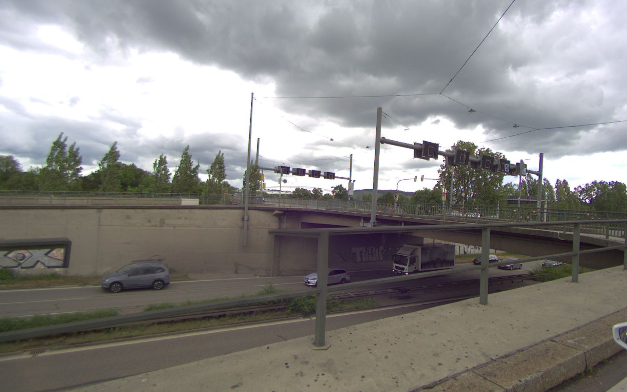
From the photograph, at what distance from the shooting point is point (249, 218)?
34.9 metres

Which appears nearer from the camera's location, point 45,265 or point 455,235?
point 455,235

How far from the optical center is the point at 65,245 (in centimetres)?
2703

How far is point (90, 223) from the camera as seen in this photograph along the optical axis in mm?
27902

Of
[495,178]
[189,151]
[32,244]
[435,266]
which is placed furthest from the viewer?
[495,178]

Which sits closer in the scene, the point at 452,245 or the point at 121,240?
the point at 121,240

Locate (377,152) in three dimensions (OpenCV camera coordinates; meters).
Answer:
(4.80, -3.13, 24.33)

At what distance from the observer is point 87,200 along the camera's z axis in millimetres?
33112

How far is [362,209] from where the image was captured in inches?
1146

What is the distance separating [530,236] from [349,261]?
26659mm

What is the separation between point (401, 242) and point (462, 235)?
89.4ft

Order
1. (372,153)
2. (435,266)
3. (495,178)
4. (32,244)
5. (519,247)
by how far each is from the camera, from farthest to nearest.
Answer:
1. (495,178)
2. (435,266)
3. (32,244)
4. (372,153)
5. (519,247)

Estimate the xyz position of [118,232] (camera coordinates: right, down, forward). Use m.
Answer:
(-17.43, 3.11, 28.95)

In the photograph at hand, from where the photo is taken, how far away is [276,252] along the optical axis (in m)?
36.5

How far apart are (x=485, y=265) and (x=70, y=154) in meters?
56.6

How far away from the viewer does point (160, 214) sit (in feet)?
100

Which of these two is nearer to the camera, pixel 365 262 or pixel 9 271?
pixel 9 271

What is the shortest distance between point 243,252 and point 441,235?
21104 mm

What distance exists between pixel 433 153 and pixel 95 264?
30.4 metres

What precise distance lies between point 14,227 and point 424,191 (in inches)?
2671

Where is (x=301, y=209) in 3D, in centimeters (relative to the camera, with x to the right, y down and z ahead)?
(-132, 146, 3711)

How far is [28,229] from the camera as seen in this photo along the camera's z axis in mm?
25860

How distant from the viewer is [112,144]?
38992 millimetres
